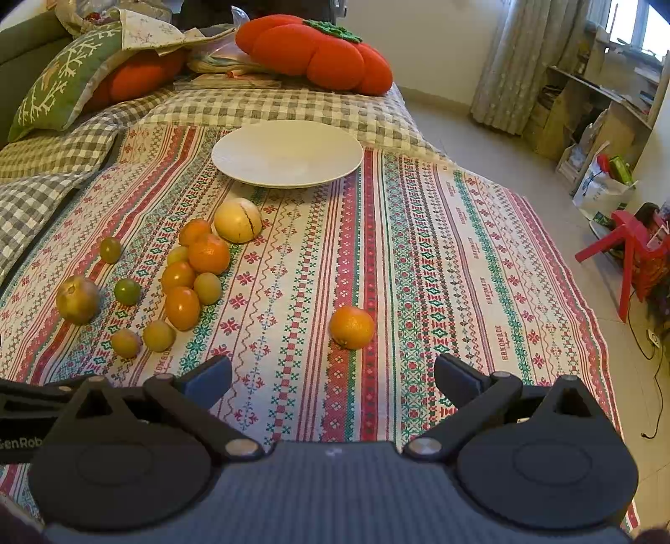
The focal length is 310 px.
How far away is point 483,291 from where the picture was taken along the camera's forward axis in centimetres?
30.3

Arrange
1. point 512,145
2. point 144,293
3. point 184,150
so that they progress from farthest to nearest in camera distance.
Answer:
point 512,145
point 184,150
point 144,293

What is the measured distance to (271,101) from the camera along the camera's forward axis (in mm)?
446

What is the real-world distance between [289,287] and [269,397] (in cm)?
10.7

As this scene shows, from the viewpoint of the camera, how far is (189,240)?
27.3 cm

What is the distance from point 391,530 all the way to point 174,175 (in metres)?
0.460

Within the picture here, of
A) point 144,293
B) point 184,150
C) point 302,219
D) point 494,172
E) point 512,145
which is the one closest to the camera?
point 144,293

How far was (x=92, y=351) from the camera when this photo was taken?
0.639ft

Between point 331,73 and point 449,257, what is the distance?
0.394 m

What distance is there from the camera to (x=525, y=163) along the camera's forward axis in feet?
5.000

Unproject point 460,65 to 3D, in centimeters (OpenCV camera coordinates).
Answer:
(89.4, -153.8, 164.3)

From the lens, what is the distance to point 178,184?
1.213 ft

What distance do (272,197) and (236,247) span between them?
0.093 metres

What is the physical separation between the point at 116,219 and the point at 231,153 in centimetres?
17.4

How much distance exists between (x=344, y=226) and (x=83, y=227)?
0.338 metres

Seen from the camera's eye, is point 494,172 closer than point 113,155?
No

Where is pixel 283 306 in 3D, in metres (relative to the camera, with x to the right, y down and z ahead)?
(-0.042, 0.019, 0.263)

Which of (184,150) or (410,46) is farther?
(410,46)

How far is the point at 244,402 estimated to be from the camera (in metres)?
0.195

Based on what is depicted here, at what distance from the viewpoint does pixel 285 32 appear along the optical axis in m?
0.421

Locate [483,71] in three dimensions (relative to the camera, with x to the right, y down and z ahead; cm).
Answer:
(105.0, -148.4, 160.4)

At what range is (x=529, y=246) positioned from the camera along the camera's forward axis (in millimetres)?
369
